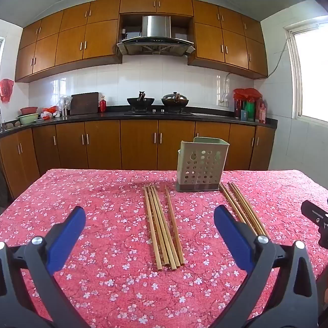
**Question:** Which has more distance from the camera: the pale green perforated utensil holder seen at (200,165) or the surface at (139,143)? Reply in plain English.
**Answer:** The surface at (139,143) is the farther one.

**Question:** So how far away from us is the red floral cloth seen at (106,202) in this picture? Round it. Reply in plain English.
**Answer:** The depth is 0.4 metres.

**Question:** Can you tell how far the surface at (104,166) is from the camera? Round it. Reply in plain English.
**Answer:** Approximately 1.6 metres.

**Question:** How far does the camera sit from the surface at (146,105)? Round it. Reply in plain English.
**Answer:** Its depth is about 1.6 metres.

